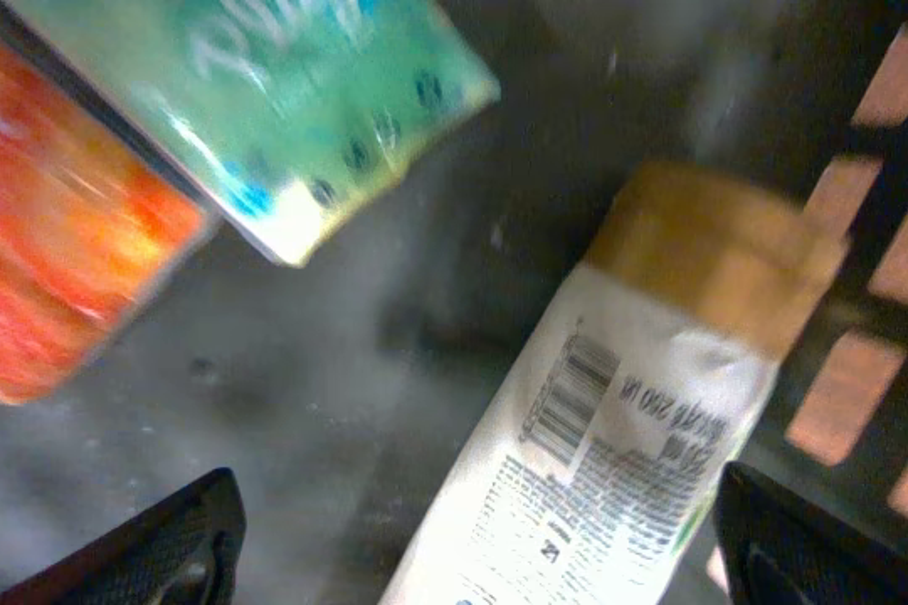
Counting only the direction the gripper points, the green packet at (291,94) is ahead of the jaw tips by 2.0cm.
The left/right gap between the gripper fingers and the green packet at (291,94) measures 2.9cm to the left.
